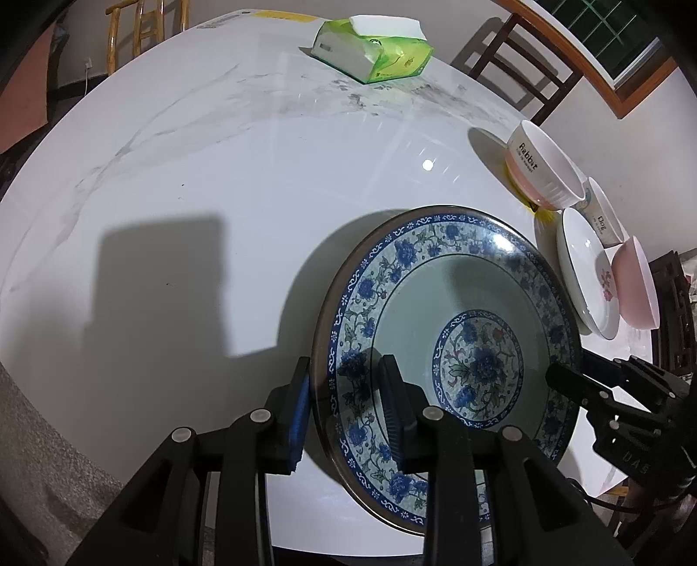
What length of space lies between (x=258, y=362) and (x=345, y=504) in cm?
9.5

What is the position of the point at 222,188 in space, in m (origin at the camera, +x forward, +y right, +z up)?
(0.153, -0.082, 0.071)

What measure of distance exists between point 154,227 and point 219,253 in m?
0.051

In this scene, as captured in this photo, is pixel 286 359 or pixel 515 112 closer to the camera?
pixel 286 359

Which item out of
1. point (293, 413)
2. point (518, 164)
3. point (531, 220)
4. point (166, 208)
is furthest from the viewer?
point (531, 220)

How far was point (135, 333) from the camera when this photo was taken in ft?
0.372

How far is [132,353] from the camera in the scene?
110 mm

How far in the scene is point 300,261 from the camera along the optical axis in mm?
152

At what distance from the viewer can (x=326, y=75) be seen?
0.226 m

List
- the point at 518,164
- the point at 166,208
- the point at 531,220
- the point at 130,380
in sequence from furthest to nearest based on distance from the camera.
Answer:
the point at 531,220, the point at 518,164, the point at 166,208, the point at 130,380

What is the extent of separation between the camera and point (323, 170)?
0.178 metres

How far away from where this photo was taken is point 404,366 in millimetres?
137

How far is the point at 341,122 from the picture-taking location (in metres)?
0.201

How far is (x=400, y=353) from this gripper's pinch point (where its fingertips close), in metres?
0.030

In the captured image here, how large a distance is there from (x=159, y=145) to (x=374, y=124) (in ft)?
0.625

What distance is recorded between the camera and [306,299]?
0.147 metres

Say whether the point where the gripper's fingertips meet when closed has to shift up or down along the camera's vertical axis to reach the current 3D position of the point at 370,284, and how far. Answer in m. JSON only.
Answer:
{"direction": "up", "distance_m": 0.040}

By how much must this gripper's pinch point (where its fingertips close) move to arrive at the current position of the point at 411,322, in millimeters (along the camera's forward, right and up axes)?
(14, 36, 20)

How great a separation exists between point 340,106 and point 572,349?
29.1 centimetres

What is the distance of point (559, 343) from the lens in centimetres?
15.2

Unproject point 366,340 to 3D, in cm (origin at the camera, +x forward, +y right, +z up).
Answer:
(13.0, 1.0, -2.2)

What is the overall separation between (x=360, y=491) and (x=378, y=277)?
0.347ft

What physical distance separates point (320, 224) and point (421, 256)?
0.212 ft

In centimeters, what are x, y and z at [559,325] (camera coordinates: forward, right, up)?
(15.4, 15.9, -2.2)

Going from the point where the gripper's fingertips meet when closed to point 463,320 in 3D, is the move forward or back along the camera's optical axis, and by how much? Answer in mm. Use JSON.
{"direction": "forward", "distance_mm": 26}

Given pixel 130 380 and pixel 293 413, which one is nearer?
pixel 293 413

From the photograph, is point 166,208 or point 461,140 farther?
point 461,140
